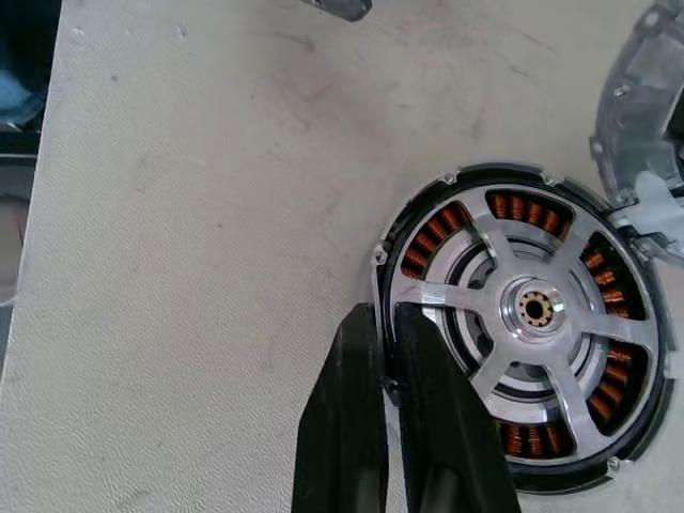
Find out if the spoked rotor located at (529, 322) is farther than 200 mm from the camera
=> no
depth of the pale table located at (192, 214)
(in mm) Just the number.
=> 140
Please identify which of point (437, 65) and point (652, 381) is nearest the camera.
=> point (652, 381)
